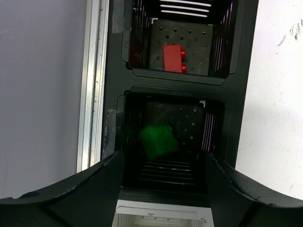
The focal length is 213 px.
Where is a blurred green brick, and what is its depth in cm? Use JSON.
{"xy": [158, 140], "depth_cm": 24.9}
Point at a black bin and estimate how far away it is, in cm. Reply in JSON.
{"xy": [241, 97], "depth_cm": 15.8}
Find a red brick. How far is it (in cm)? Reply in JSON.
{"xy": [173, 58], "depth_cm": 22.4}
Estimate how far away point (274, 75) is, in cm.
28.2
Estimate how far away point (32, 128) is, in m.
0.228
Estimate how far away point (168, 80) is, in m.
0.156
